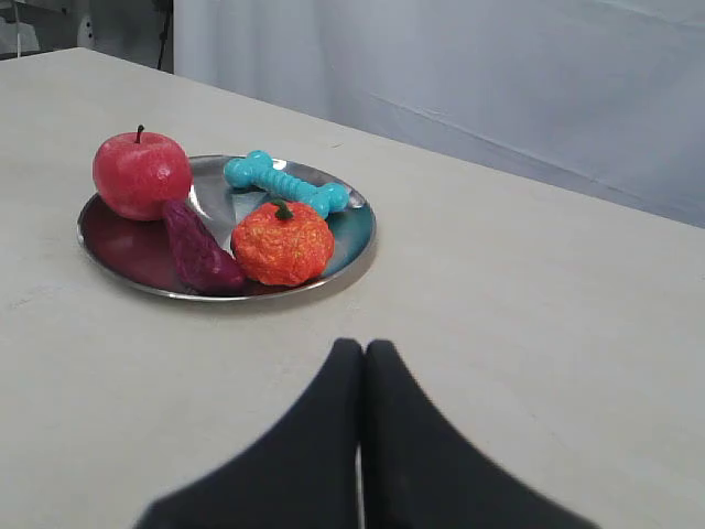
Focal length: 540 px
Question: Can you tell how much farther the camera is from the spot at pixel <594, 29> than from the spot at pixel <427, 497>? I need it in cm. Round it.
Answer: 86 centimeters

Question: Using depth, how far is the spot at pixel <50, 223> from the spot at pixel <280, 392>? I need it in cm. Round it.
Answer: 29 centimeters

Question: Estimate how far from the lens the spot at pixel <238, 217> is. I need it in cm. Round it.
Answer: 52 centimeters

